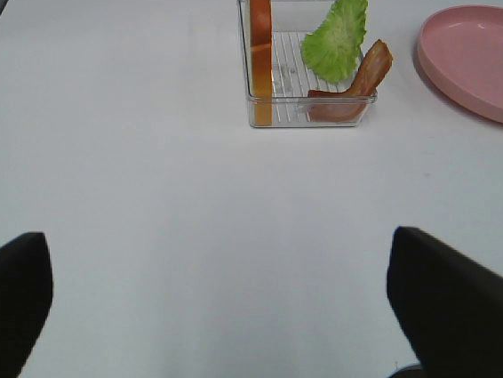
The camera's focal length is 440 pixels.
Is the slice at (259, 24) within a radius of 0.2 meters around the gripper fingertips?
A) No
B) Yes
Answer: A)
